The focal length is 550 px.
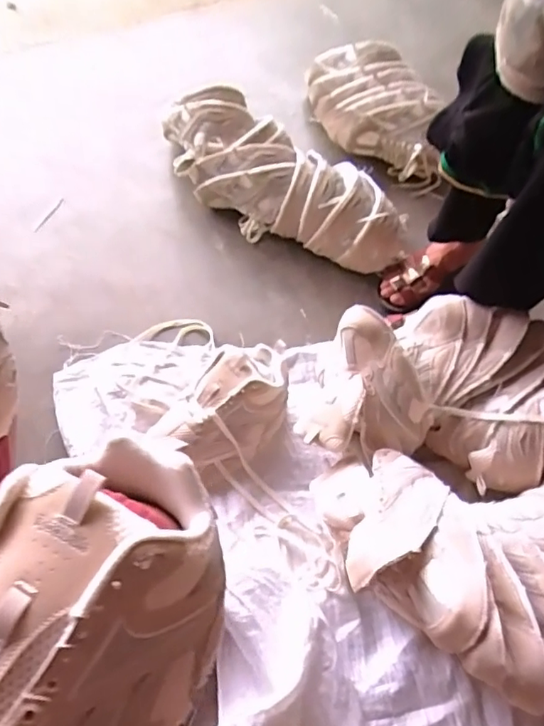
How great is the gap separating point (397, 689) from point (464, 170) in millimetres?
643

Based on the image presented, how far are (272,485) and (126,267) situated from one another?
1.560ft

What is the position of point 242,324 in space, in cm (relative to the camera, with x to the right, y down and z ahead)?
(-5.2, -6.9, 97.4)

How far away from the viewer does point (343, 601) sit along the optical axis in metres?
0.709

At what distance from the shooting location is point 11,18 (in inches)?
46.81

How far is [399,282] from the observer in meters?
0.945

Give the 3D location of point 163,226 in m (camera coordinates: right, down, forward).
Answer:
(-0.204, -0.257, 1.031)

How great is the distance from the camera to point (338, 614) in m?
0.704

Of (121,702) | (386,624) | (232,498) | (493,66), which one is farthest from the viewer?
(232,498)

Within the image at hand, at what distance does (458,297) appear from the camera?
2.521 ft

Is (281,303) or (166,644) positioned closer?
(166,644)

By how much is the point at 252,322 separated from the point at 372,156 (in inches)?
16.20

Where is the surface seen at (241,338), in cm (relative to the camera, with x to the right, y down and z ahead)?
(-5.1, -4.1, 91.6)

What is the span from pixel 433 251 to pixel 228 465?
496mm

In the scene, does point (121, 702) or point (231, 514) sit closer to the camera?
point (121, 702)

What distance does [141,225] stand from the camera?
1029 millimetres

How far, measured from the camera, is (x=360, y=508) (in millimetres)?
653

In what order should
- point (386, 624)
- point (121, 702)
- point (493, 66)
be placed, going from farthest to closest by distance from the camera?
point (386, 624) → point (493, 66) → point (121, 702)

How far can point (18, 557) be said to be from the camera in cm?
26.1

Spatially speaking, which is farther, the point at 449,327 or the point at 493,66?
the point at 449,327

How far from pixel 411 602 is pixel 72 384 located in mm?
573

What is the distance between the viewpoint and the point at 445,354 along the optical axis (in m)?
0.745

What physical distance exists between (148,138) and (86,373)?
0.532 m
